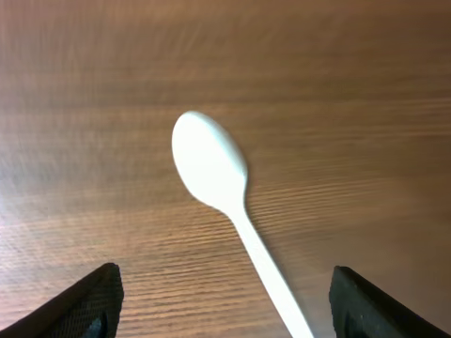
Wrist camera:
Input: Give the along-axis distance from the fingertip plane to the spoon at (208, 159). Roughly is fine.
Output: Approximately 10 cm.
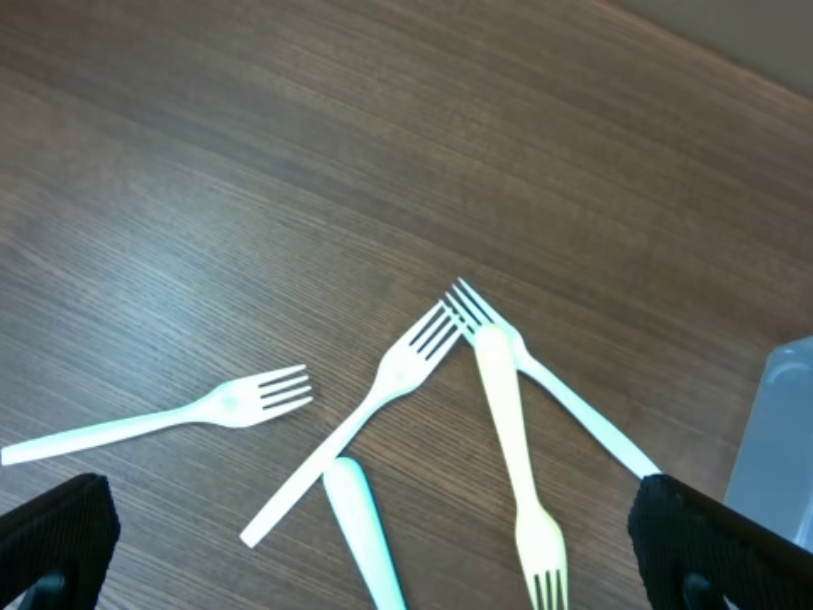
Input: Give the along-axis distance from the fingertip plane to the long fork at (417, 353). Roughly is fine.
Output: Approximately 21 cm.
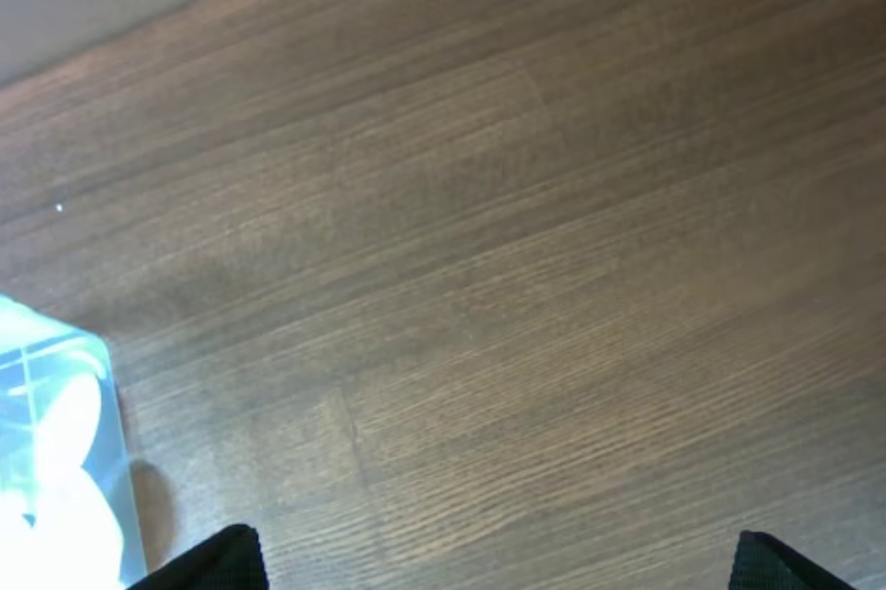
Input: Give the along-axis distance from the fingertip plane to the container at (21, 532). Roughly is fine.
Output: Approximately 17 cm.
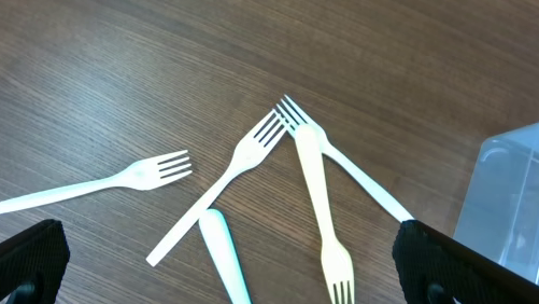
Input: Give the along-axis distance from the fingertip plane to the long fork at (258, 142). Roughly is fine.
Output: Approximately 21 cm.
